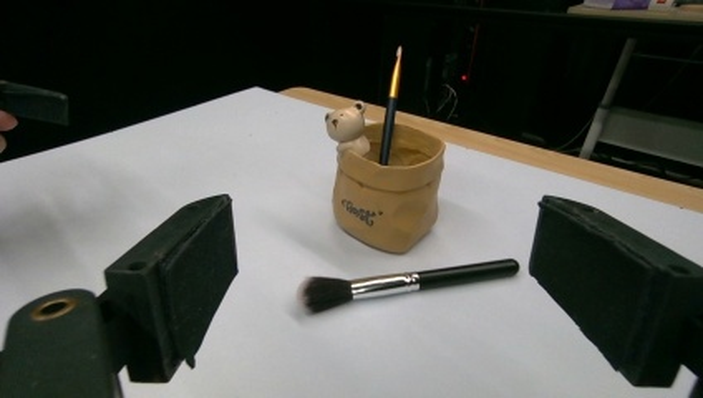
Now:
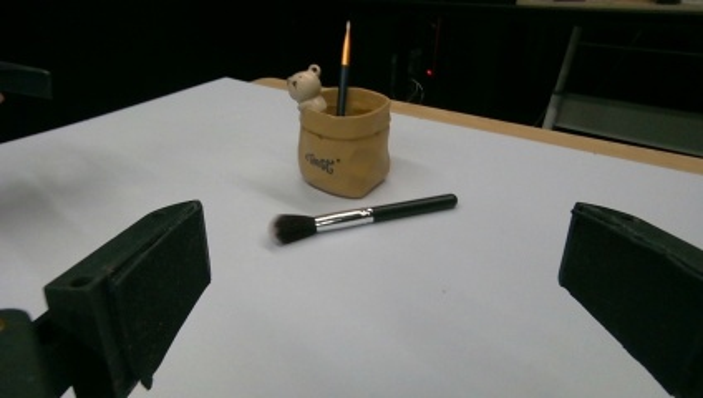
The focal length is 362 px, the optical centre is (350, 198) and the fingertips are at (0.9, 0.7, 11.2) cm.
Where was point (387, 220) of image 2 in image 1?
[435, 289]
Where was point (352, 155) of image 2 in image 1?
[397, 208]
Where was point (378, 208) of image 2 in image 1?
[426, 273]
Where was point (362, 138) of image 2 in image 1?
[410, 190]
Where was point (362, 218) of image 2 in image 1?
[406, 285]
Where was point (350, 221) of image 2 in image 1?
[392, 288]
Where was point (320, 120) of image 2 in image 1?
[363, 167]
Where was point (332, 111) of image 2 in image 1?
[375, 154]
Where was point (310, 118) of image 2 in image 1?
[351, 163]
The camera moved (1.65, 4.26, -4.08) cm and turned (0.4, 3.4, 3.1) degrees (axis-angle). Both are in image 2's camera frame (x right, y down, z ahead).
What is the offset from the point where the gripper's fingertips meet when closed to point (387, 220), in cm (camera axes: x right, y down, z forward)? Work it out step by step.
In image 1: (435, 289)
Lens distortion: small
Without the rotation = (435, 289) rotated by (-0.4, -3.4, -3.1) degrees = (418, 286)
Shift in y = 286 - 220 = 66 px
Pixels from centre = 286 - 198 = 88 px
Depth = (focal length * move down - pixels from centre * move ahead) / shift = (362 * 4.26 - 88 * (-4.08)) / 66 = (1542.12 - (-359.04)) / 66 = 1901.16 / 66 = 28.8 cm
Right of the camera = (x - centre x) * depth / focal length = (387 - 350) * 28.8 / 362 = 2.9 cm
Down from the camera = (y - centre y) * depth / focal length = (220 - 198) * 28.8 / 362 = 1.8 cm
From the fingertips = (right, down, depth) - fingertips = (2.9, 1.8, 28.8) - (0.9, 0.7, 11.2) = (2.0, 1.1, 17.6) cm
Between the fingers? no
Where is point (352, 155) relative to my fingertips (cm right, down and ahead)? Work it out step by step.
In image 1: (397, 208)
Lens distortion: small
Without the rotation = (397, 208) rotated by (-0.4, -3.4, -3.1) degrees = (376, 208)
Shift in y = 208 - 155 = 53 px
Pixels from centre = 208 - 198 = 10 px
Depth = (focal length * move down - pixels from centre * move ahead) / shift = (362 * 4.26 - 10 * (-4.08)) / 53 = (1542.12 - (-40.8)) / 53 = 1582.92 / 53 = 29.9 cm
Right of the camera = (x - centre x) * depth / focal length = (352 - 350) * 29.9 / 362 = 0.2 cm
Down from the camera = (y - centre y) * depth / focal length = (155 - 198) * 29.9 / 362 = -3.6 cm
From the fingertips = (right, down, depth) - fingertips = (0.2, -3.6, 29.9) - (0.9, 0.7, 11.2) = (-0.7, -4.3, 18.7) cm
Between the fingers? no
